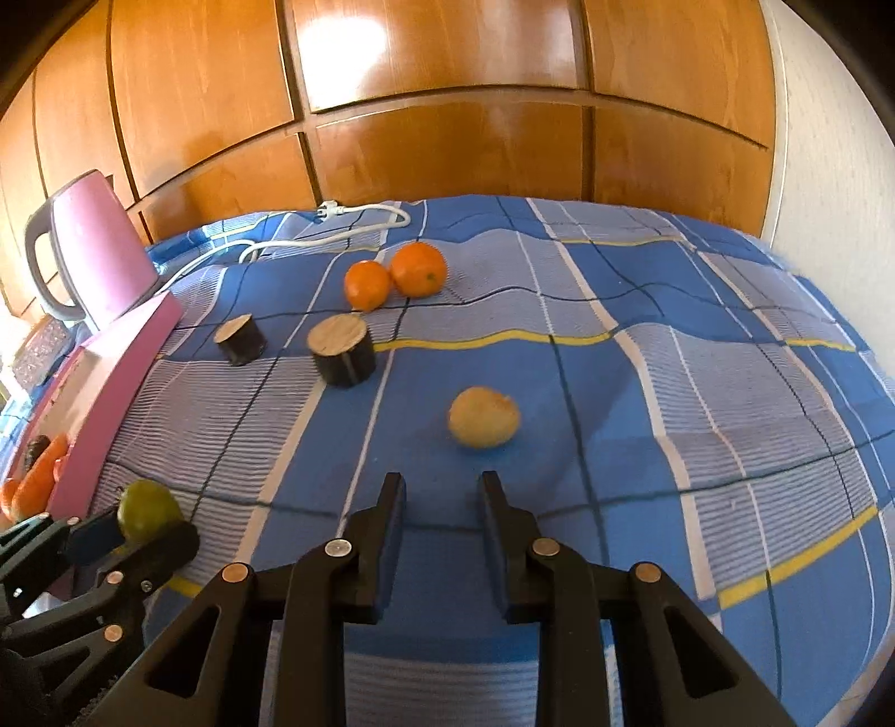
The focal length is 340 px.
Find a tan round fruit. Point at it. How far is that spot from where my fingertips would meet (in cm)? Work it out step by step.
Where the fingertips would meet: pixel (442, 484), depth ~ 12.9 cm
Tan round fruit: pixel (484, 417), depth ~ 13.0 cm
Ahead = object depth - fingertip depth = 13.0 - 12.9 = 0.1 cm
Right of the fingertips ~ 1.6 cm
Down from the fingertips ~ -2.6 cm
Straight-line distance = sqrt(ahead**2 + right**2 + down**2) = sqrt(0.1**2 + 1.6**2 + (-2.6)**2) = 3.1 cm
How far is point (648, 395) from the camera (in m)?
0.145
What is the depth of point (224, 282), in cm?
29.3
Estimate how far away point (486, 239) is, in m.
0.290
